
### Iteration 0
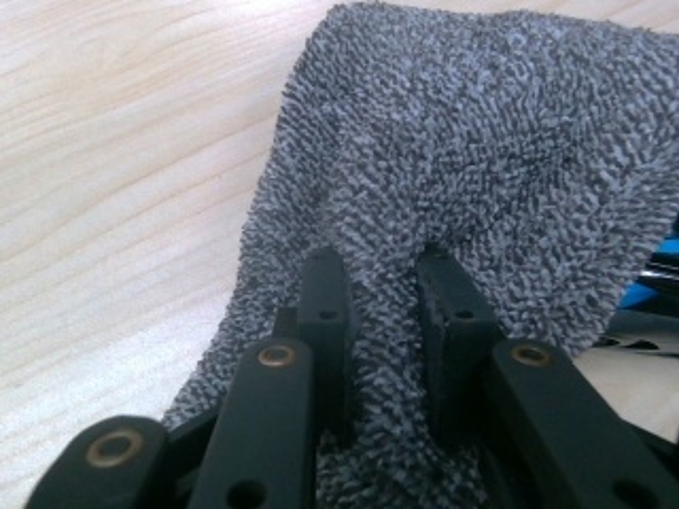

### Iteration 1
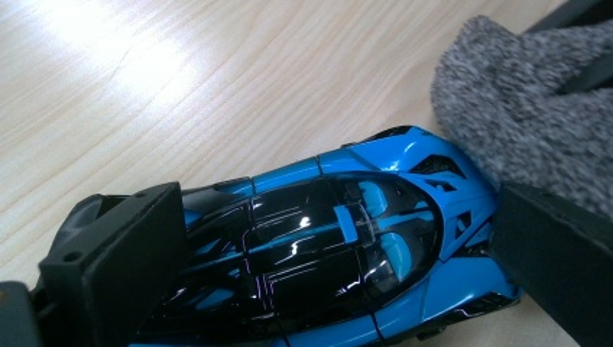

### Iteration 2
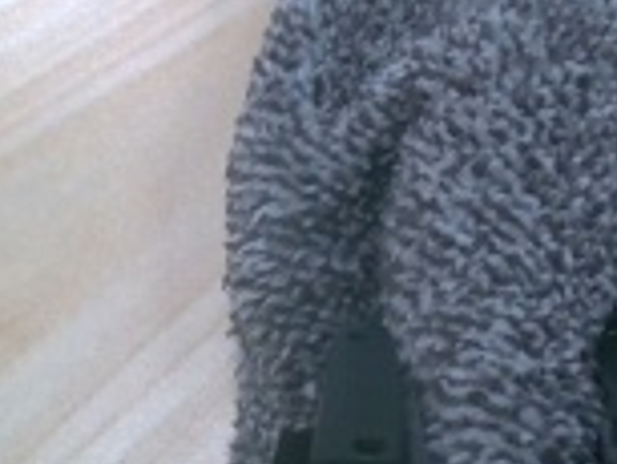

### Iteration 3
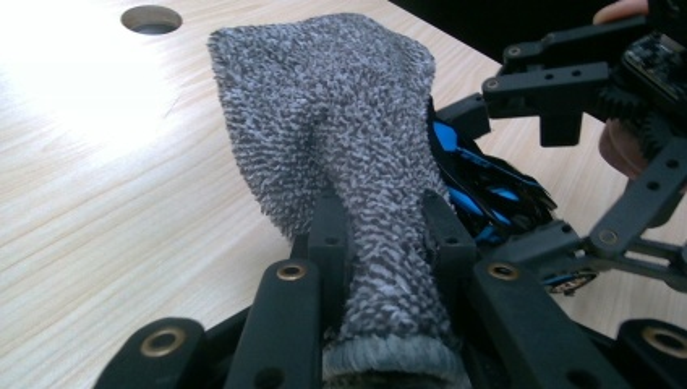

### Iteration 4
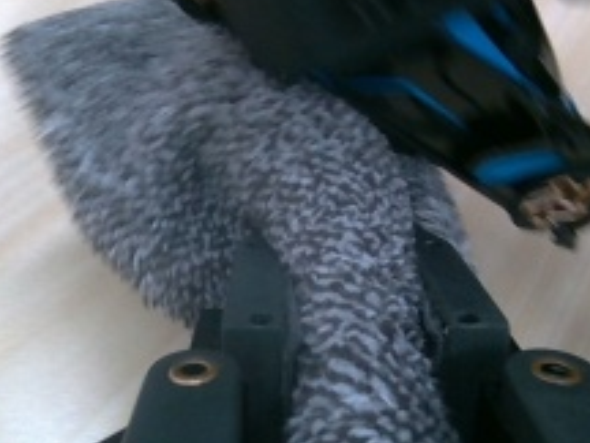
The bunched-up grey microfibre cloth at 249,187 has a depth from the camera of 10 centimeters.
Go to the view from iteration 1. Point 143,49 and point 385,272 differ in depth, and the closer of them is point 385,272.
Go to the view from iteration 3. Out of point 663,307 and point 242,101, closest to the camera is point 242,101.
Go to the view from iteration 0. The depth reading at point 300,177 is 12 centimeters.
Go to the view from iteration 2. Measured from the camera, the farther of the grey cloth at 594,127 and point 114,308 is point 114,308.
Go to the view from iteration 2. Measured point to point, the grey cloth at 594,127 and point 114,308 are 7 centimeters apart.
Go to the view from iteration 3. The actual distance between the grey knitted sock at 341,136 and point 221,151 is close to 17 centimeters.
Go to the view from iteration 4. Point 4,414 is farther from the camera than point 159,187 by 3 centimeters.
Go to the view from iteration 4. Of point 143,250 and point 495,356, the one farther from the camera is point 143,250.
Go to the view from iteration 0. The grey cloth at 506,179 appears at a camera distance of 10 centimeters.
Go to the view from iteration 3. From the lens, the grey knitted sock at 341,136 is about 10 centimeters away.
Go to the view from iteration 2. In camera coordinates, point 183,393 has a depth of 12 centimeters.
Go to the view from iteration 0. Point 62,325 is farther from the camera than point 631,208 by 4 centimeters.
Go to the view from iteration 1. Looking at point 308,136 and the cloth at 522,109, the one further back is point 308,136.
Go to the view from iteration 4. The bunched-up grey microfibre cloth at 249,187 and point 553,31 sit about 26 centimeters from each other.
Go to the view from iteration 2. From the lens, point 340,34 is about 13 centimeters away.
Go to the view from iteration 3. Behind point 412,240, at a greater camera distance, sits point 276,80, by 2 centimeters.
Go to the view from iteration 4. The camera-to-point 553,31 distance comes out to 30 centimeters.
